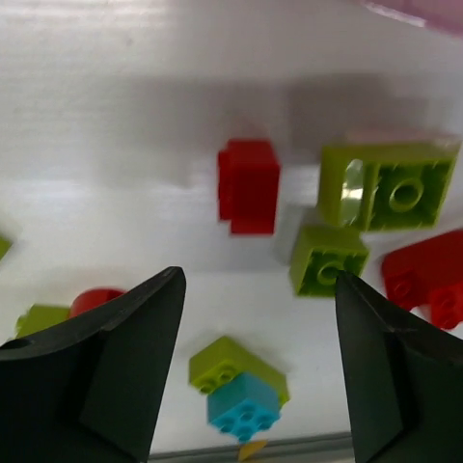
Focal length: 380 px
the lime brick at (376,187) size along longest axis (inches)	2.0
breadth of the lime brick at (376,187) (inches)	1.3
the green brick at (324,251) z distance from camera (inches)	7.2
